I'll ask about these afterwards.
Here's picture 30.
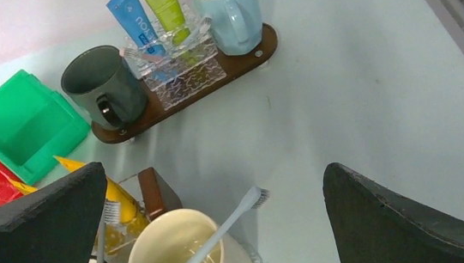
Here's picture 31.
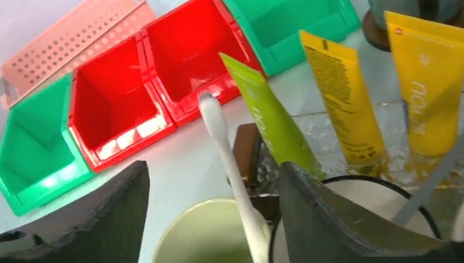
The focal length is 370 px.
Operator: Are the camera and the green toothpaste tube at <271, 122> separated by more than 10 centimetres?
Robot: yes
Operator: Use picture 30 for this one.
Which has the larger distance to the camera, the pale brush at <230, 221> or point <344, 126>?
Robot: Point <344, 126> lies farther out.
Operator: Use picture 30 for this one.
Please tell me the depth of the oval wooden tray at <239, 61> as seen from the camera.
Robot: Close to 52.7 centimetres.
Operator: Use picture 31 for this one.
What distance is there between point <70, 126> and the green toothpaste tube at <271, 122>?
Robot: Somewhere around 28.9 centimetres.
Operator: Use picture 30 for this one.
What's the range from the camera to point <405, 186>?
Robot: It's about 37.8 centimetres away.
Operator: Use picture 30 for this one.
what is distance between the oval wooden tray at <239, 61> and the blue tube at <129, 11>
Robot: Around 16.5 centimetres, point to point.
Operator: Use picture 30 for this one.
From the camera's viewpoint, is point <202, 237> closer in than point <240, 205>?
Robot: no
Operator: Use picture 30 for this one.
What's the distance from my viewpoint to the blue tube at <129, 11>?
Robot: 45.2 centimetres or so.
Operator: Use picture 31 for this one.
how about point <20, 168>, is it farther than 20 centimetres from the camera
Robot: yes
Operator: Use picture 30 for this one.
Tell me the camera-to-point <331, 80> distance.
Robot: Maybe 48.5 centimetres.
